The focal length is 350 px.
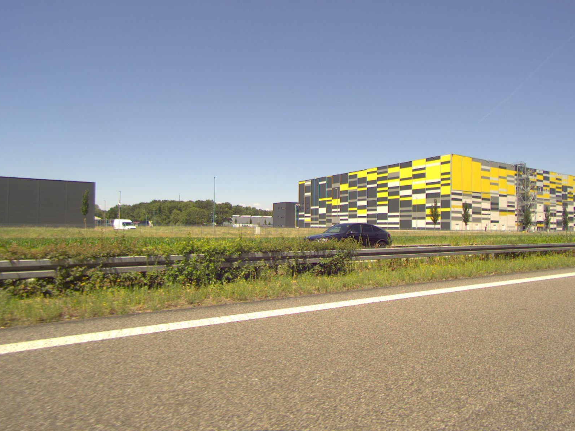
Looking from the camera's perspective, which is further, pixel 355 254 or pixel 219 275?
pixel 355 254

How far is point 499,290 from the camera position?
25.9 feet

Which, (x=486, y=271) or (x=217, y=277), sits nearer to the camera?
(x=217, y=277)

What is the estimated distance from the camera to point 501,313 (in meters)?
5.86

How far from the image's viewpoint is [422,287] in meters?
7.88

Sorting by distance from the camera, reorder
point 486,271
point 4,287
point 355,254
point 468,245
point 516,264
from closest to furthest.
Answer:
point 4,287
point 355,254
point 486,271
point 516,264
point 468,245

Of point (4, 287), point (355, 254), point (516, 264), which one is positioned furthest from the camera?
point (516, 264)

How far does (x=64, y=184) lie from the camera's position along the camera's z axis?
67.3 m

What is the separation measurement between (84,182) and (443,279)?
75366 millimetres

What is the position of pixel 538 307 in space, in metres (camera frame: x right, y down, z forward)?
(4.40, 1.55, 6.38)

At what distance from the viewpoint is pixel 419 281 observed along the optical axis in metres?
8.68

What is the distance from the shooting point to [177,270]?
727 centimetres

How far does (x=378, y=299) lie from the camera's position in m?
6.70

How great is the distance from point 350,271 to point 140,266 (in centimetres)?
490

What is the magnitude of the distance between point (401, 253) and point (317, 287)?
15.1ft

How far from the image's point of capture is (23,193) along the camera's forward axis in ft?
209

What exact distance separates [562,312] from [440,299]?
185cm

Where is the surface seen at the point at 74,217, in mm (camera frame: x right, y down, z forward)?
(-42021, 464, 68260)

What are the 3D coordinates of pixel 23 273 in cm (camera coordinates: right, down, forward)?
(-451, 95, 585)

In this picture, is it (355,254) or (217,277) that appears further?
(355,254)

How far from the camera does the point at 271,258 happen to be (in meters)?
8.58

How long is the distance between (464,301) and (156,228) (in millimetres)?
59738

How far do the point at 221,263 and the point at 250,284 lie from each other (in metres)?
0.94
